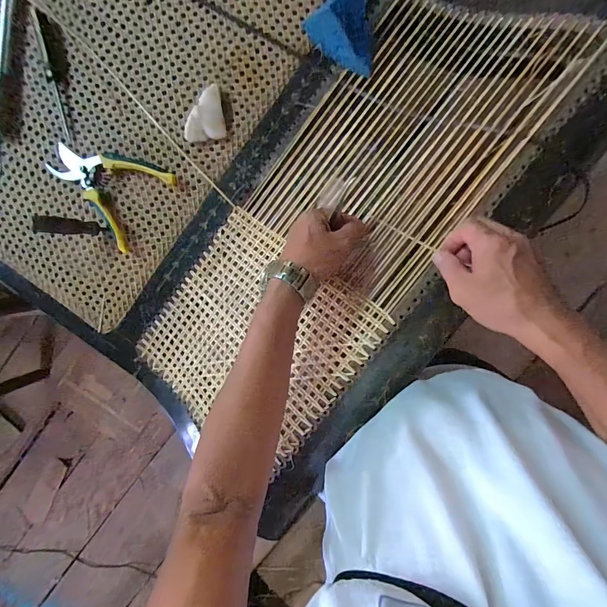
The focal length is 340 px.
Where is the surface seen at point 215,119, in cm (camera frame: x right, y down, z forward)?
(-12.9, -26.7, 49.1)

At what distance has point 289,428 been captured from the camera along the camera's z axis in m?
0.427

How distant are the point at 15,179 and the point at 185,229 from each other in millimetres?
266

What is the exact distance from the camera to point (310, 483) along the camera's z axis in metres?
0.427

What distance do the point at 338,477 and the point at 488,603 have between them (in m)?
0.197

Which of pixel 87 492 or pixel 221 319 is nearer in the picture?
pixel 221 319

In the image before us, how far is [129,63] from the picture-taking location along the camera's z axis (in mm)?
494

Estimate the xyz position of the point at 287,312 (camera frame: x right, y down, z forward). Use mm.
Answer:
(-16, 10, 348)

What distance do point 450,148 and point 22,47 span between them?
2.019ft

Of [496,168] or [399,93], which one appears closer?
[496,168]

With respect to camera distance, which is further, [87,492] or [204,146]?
[87,492]

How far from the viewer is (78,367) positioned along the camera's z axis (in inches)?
55.14

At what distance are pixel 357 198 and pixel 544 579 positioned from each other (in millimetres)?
402

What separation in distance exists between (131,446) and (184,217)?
49.95 inches

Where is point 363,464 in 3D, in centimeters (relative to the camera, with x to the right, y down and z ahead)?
(6.2, 16.5, 34.5)

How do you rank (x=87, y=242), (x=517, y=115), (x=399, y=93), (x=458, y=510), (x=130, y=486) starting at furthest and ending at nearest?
1. (x=130, y=486)
2. (x=87, y=242)
3. (x=399, y=93)
4. (x=517, y=115)
5. (x=458, y=510)

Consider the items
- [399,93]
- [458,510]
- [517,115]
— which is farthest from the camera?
[399,93]

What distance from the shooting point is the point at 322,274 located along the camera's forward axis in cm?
36.5

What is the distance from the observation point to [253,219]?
1.675ft

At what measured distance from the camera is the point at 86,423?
4.737 ft

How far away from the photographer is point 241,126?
0.505m

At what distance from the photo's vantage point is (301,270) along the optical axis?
0.349 meters

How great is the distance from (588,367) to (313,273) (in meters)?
0.251
